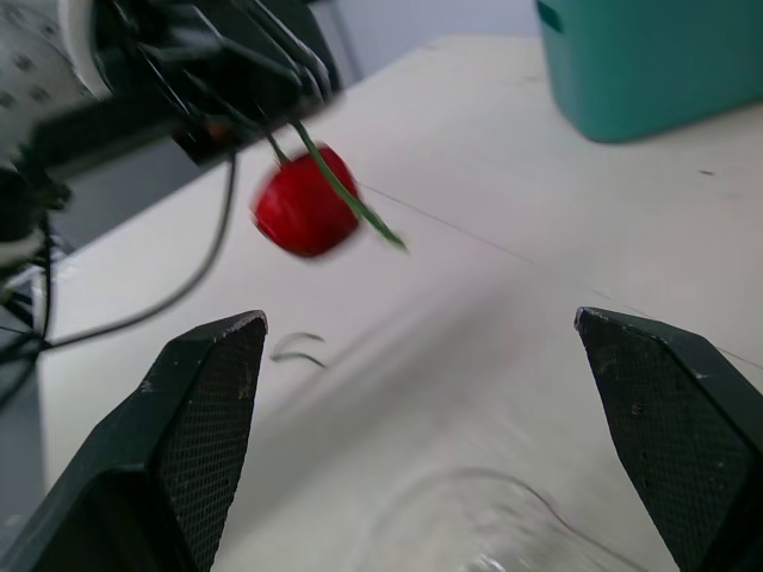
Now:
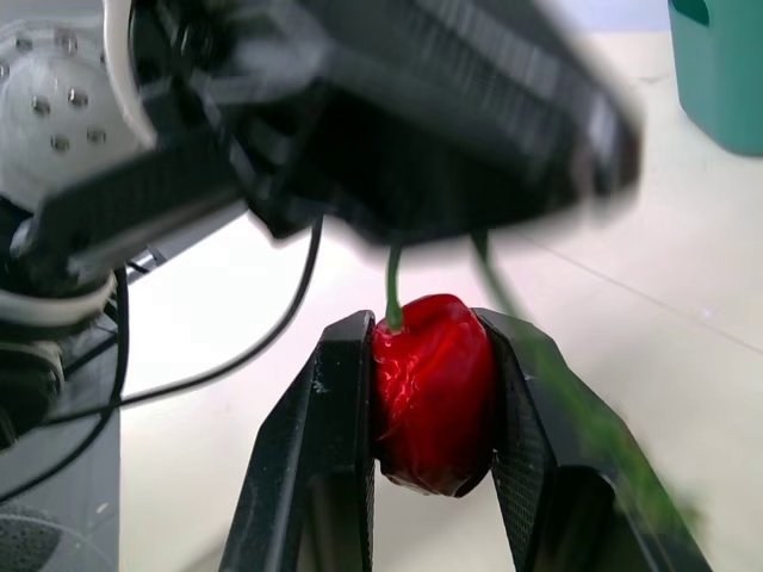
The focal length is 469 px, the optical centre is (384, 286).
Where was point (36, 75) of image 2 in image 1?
out of view
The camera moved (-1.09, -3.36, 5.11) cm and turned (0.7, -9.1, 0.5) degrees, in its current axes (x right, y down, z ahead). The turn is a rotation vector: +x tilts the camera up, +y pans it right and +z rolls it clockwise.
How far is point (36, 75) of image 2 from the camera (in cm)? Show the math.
In image 1: out of view, so can't triangulate
Estimated depth ≈ 13.4 cm
